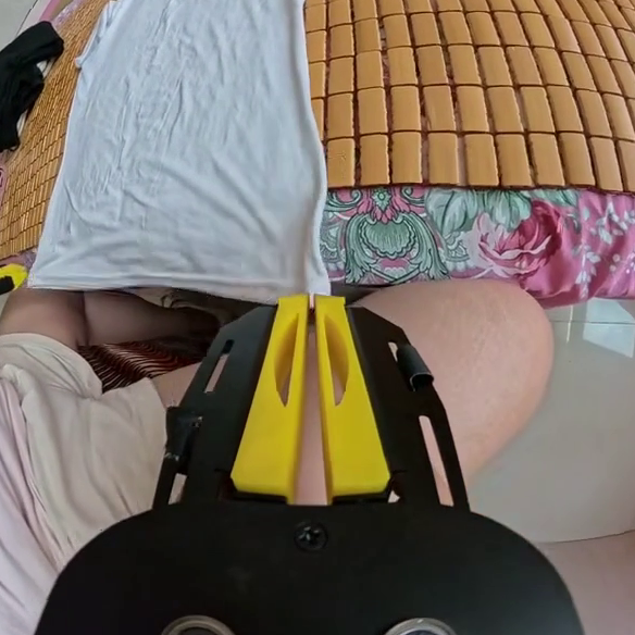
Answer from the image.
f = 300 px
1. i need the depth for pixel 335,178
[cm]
Approx. 20.7 cm.
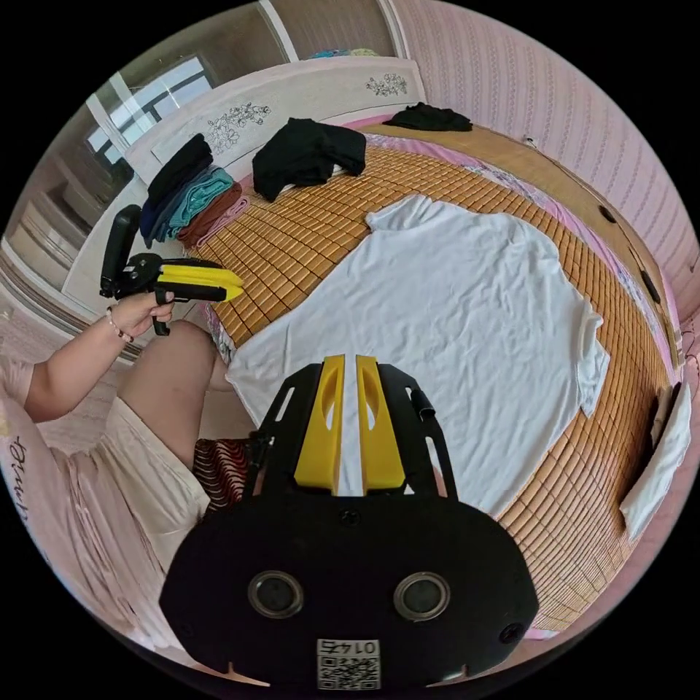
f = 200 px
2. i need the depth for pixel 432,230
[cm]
Approx. 35.6 cm.
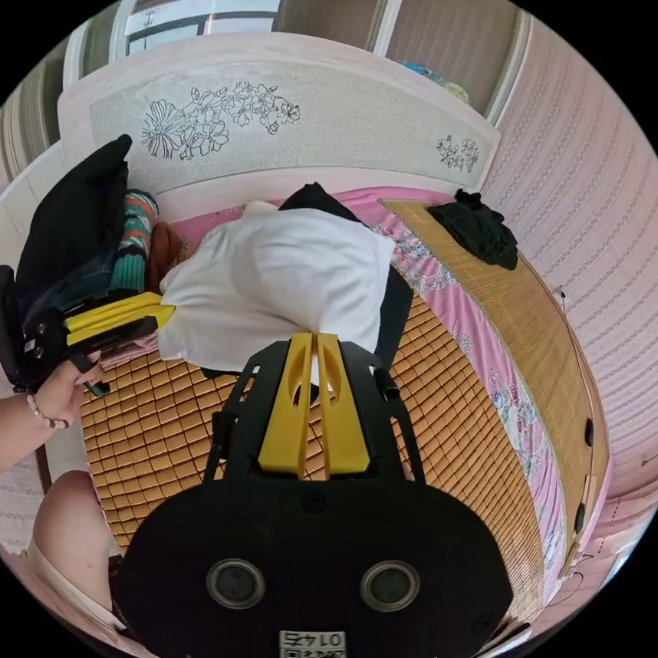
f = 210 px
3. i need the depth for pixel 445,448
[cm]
Approx. 35.6 cm.
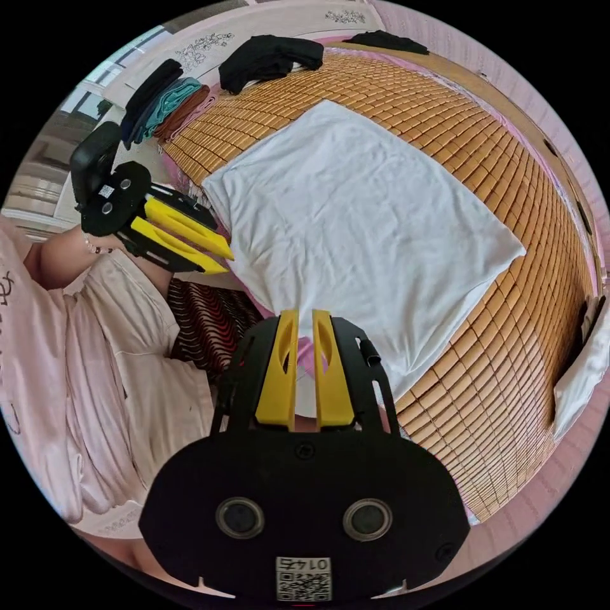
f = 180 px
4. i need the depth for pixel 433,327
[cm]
Approx. 18.5 cm.
